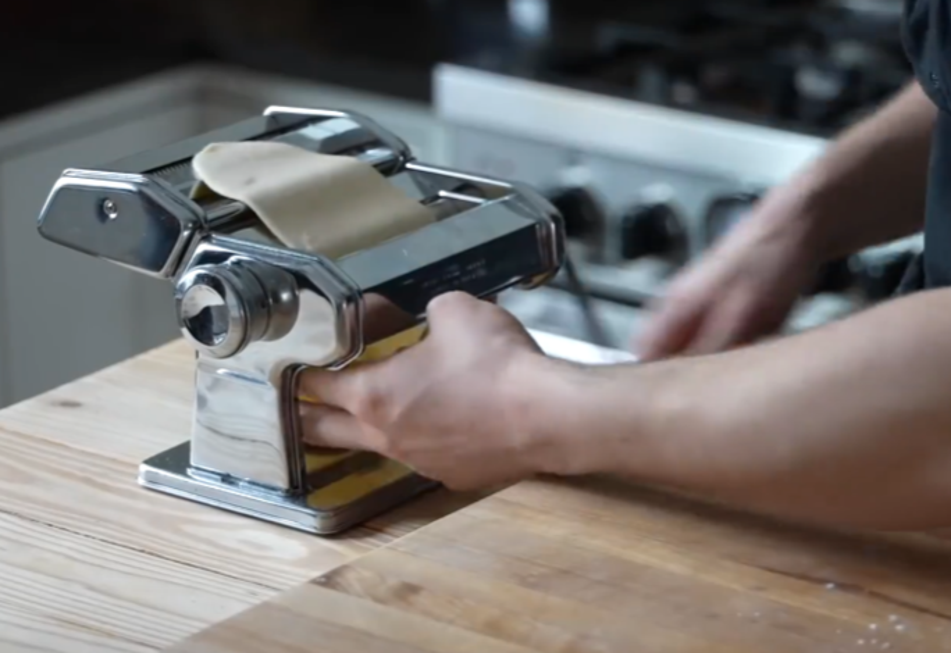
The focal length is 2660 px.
the machine knob dial @ (234, 306) camera range: 1.25 m
true width of the machine knob dial @ (234, 306): 0.04 m
sensor-to-yellow dough distance: 1.32 m
